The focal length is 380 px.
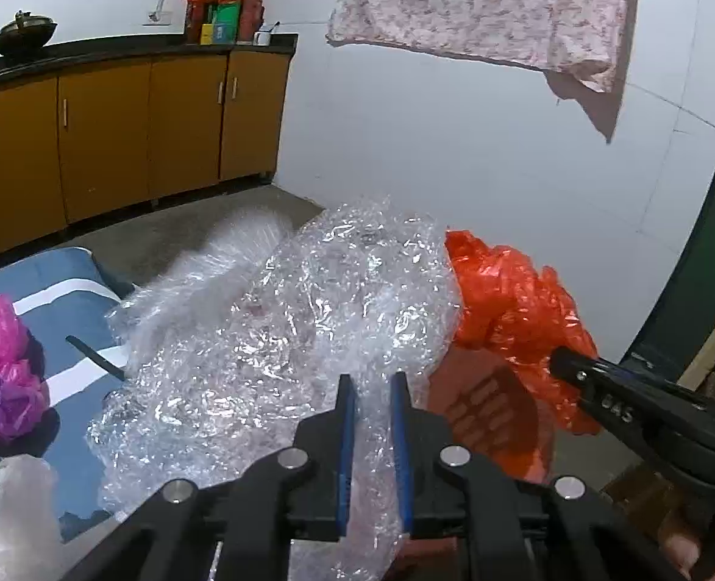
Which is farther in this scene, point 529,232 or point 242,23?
point 242,23

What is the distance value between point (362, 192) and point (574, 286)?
979mm

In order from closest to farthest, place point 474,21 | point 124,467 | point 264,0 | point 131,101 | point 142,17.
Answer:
1. point 124,467
2. point 474,21
3. point 131,101
4. point 142,17
5. point 264,0

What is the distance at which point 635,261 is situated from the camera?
98.2 cm

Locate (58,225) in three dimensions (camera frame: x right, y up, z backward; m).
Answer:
(-1.242, 0.273, -1.170)

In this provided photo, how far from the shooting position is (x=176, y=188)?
1.57 m

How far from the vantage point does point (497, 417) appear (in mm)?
326

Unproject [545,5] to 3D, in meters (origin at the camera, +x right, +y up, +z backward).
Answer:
(0.594, 0.928, -0.834)

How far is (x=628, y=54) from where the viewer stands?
751 millimetres

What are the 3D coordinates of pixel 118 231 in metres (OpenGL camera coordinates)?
(-1.022, 0.254, -1.352)

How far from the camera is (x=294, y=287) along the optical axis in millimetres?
161

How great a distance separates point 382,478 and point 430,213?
4.650 feet

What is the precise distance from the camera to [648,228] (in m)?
0.92

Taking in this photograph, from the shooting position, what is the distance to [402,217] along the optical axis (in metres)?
0.18

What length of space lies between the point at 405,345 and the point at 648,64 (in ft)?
4.15

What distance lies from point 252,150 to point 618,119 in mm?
1644

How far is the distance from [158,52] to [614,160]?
173.0 centimetres

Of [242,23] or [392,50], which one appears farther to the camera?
[242,23]

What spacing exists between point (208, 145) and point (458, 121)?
3.682ft

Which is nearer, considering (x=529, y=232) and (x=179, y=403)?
(x=179, y=403)

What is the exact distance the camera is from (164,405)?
13.4cm

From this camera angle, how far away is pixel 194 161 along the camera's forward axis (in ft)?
5.12

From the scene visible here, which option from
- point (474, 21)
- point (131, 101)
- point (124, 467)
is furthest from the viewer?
point (131, 101)
